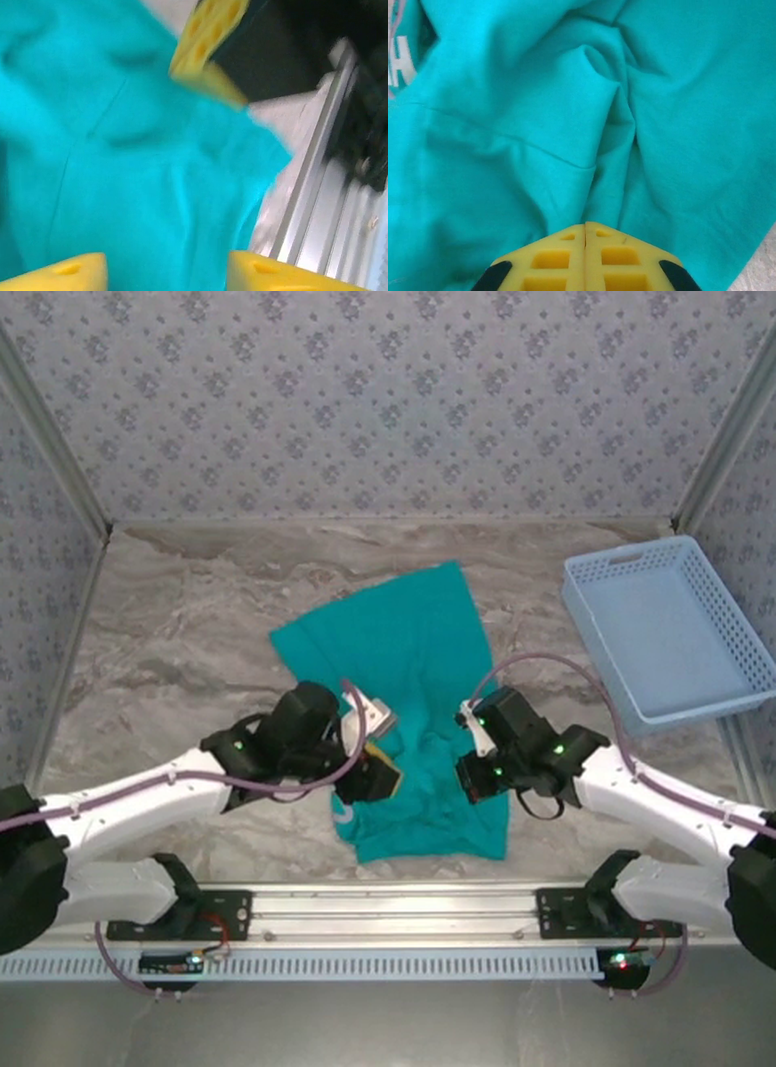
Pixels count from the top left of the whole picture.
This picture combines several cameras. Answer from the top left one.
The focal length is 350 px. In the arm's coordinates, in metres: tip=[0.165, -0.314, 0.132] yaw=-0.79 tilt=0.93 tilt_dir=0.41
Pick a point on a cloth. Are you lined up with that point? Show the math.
Cloth: pixel (5, 104)
Spot straight below the gripper: (76, 278)
Offset right in the picture ≈ -0.048 m
Offset up in the picture ≈ 0.085 m
Picture right, in the arm's axes = (cos(yaw), sin(yaw)) = (cos(-0.79), sin(-0.79)) = (0.704, -0.710)
Picture up, in the arm's axes = (-sin(yaw), cos(yaw)) = (0.710, 0.704)
Move = offset right × picture right + offset up × picture up = -0.048 × (0.704, -0.710) + 0.085 × (0.710, 0.704) = (0.027, 0.094) m
Target = tip + move = (0.165, -0.314) + (0.027, 0.094) = (0.192, -0.220) m
Distance to move = √(0.027² + 0.094²) = 0.098 m
Lined up (within 0.02 m)? 0.098 ≥ 0.02, so no
